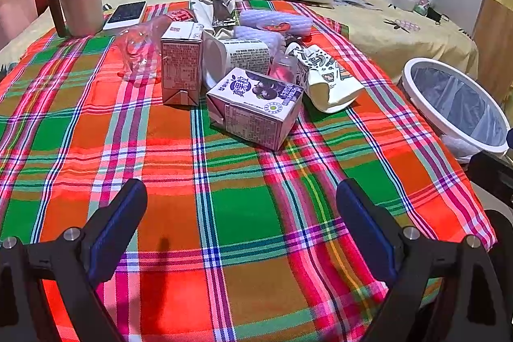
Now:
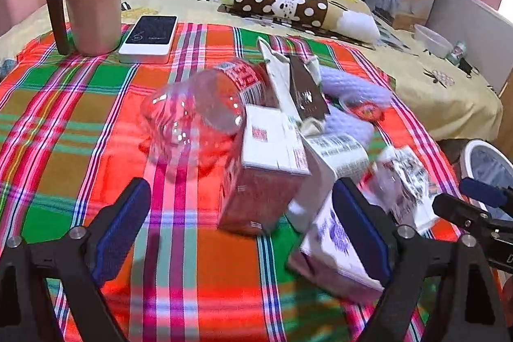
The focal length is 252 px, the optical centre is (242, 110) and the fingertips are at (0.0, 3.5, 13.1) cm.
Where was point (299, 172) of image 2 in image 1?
[194, 41]
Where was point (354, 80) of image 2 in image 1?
[279, 14]
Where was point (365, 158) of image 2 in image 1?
[265, 48]
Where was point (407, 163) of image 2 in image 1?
[315, 56]
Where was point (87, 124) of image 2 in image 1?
[82, 70]
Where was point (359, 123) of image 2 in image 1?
[267, 32]
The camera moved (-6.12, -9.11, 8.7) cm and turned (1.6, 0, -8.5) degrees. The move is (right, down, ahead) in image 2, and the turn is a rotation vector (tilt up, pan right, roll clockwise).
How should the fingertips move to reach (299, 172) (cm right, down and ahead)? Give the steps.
Match in image 1: (194, 41)
Lens distortion: small
Corrected for the turn = (194, 41) rotated by (-1.6, 0, 8.5) degrees = (204, 42)
Disparity in y = 42 - 172 = -130 px
Pixels from centre = 42 - 110 = -68 px
Depth = (focal length · move down - pixels from centre · move ahead) / disparity = (252 · (-9.11) - (-68) · 8.7) / (-130) = (-2295.72 - (-591.6)) / (-130) = -1704.12 / (-130) = 13.1 cm
Right of the camera ≈ 3.1 cm
Down from the camera ≈ 3.4 cm
From the fingertips = (right, down, depth) - fingertips = (3.1, 3.4, 13.1) - (0.0, 3.5, 13.1) = (3.1, -0.1, 0.0) cm
Between the fingers? maybe
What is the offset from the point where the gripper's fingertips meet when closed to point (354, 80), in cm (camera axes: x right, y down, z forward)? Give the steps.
Match in image 1: (279, 14)
Lens distortion: too large to triangulate
Estimated depth ≈ 28.0 cm
Right of the camera ≈ 13.4 cm
Down from the camera ≈ -3.7 cm
From the fingertips = (right, down, depth) - fingertips = (13.4, -3.7, 28.0) - (0.0, 3.5, 13.1) = (13.4, -7.2, 14.9) cm
Between the fingers? no
